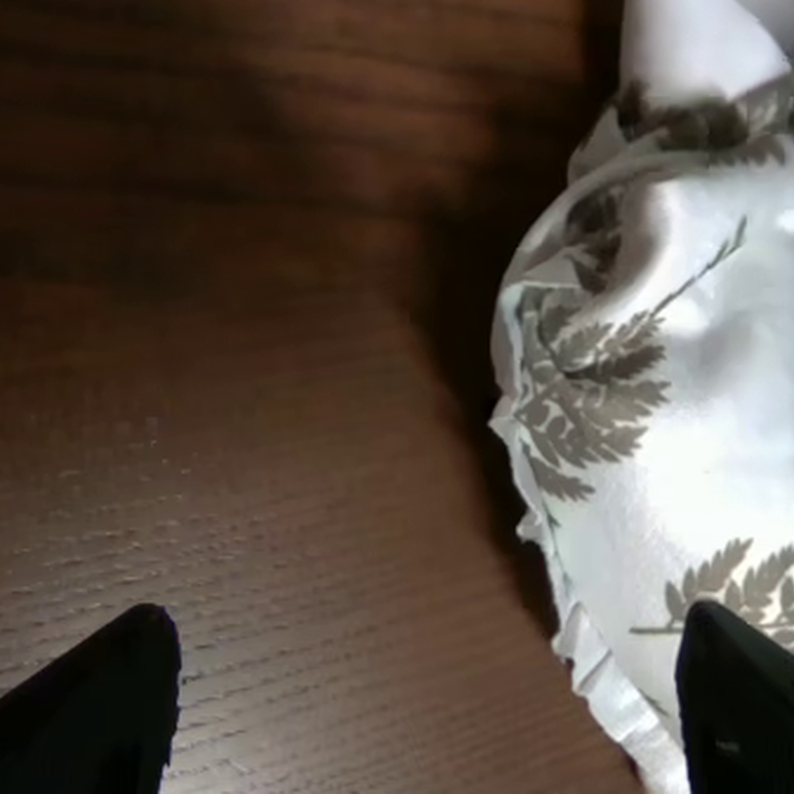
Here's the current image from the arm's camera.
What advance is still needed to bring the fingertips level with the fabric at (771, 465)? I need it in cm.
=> 7.1cm.
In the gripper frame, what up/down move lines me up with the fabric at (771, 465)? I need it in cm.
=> 2.0cm down.
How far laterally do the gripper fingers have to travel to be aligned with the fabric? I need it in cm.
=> 8.0cm to the right.
